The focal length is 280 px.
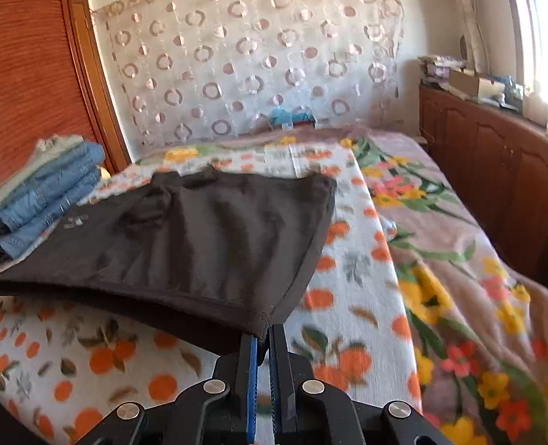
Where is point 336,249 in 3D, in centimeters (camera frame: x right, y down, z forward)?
(5.3, 2.2, 23.0)

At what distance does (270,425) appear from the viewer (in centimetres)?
11.7

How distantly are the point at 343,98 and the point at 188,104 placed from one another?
1181 millimetres

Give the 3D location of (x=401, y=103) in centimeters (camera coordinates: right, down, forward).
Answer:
(96.6, -93.6, 184.3)

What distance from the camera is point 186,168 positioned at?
0.45m

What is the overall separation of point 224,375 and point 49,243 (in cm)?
38.1

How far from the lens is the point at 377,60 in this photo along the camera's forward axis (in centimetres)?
169.6

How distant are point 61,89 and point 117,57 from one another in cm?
114.9

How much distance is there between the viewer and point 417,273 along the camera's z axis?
52.4 cm

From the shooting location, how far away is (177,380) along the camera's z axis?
0.15 m

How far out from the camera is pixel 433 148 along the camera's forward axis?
68.46 inches

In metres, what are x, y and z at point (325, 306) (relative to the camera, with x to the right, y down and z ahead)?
(0.035, 0.056, 0.182)

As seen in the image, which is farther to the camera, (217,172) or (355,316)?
(217,172)

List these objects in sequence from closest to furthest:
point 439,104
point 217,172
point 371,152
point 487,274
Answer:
point 217,172 < point 487,274 < point 371,152 < point 439,104

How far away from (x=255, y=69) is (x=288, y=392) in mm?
2153

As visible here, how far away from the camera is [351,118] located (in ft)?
6.45

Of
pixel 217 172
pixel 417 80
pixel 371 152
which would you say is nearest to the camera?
pixel 217 172

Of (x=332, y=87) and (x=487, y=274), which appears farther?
(x=332, y=87)

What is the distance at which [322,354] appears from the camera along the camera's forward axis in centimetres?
15.1

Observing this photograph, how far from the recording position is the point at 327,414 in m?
0.06

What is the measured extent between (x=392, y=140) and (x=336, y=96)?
0.86 m

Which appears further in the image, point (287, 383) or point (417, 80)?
point (417, 80)

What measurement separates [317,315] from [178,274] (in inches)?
4.27
